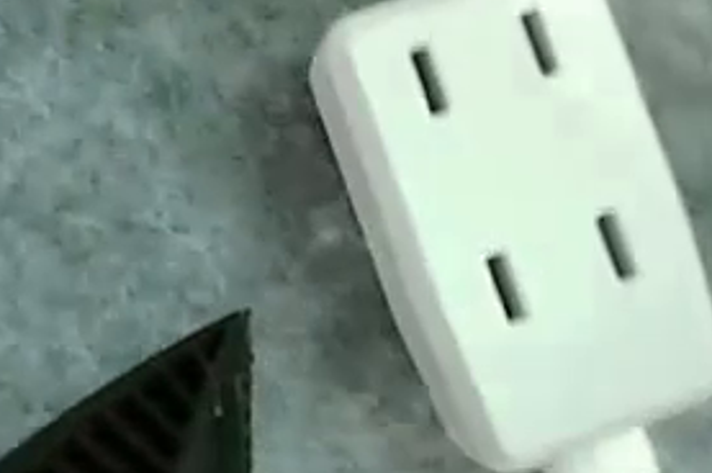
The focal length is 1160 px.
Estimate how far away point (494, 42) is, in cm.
10.6
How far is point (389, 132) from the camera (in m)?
0.105
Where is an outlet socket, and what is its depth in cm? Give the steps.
Location: (510, 194)
Endpoints: (385, 298), (677, 189)
Size in pixels = sqrt((677 - 385)**2 + (298 - 189)**2) = 312 px
Actual size ~ 2.9 cm
Distance from the camera = focal length * actual size / size in pixels = 1160 * 2.9 / 312 = 10.8 cm
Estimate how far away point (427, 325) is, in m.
0.106
